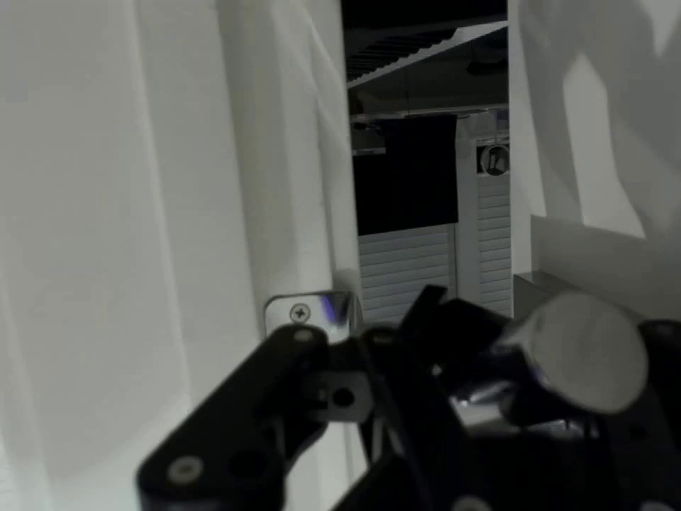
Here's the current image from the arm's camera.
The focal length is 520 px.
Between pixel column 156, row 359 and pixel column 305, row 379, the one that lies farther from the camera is pixel column 156, row 359.
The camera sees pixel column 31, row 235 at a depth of 185 mm.
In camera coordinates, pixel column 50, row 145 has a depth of 181 mm.
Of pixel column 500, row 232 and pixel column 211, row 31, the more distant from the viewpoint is pixel column 500, row 232.
